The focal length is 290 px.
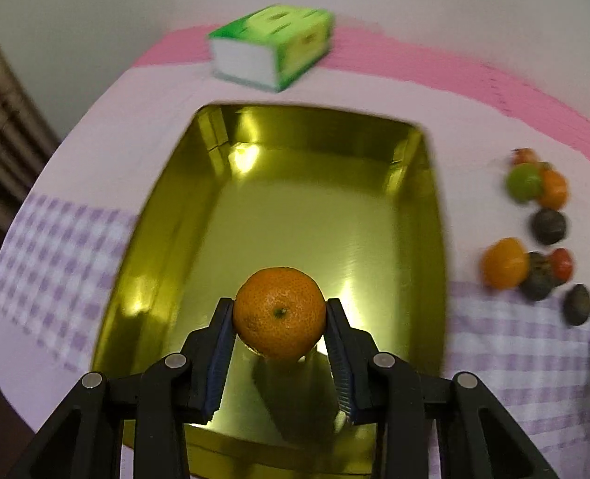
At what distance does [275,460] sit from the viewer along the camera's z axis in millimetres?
132

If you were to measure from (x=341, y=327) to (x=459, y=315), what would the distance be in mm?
125

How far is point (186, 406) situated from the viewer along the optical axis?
63 mm

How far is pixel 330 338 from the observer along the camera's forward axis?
0.336ft

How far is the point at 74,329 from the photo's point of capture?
164 mm

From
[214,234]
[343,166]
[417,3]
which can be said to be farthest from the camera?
[417,3]

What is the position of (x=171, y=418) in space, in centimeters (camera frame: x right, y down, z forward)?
(-2.9, 4.3, 5.4)

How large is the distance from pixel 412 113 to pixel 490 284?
188 mm

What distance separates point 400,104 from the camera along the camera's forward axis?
27.0 cm

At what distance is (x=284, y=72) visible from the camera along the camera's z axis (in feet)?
0.86

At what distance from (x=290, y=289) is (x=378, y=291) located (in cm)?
9.5

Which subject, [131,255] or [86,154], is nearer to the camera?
[131,255]

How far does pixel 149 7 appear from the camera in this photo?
1.149 feet

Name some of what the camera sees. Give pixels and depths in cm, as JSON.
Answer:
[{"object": "round orange mandarin", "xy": [279, 320], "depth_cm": 10.0}, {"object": "gold-lined rectangular toffee tin", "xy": [403, 140], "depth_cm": 20.1}]

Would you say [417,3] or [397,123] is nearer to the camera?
[397,123]

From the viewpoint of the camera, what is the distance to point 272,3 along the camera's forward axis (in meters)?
0.34

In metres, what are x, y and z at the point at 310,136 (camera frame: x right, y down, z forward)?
(0.013, -0.081, 0.217)

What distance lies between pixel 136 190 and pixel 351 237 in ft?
0.60
